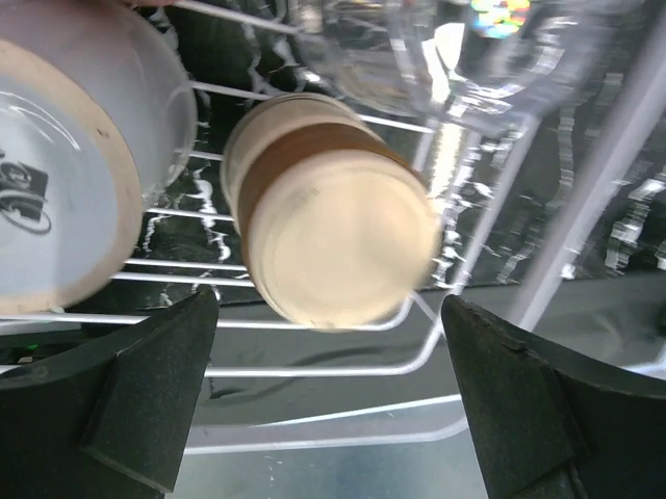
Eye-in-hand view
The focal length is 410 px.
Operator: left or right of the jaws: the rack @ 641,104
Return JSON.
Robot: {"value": "right"}
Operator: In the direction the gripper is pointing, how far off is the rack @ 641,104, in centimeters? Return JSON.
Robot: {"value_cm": 3.3}
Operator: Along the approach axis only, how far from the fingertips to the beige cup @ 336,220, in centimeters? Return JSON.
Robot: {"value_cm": 0.6}
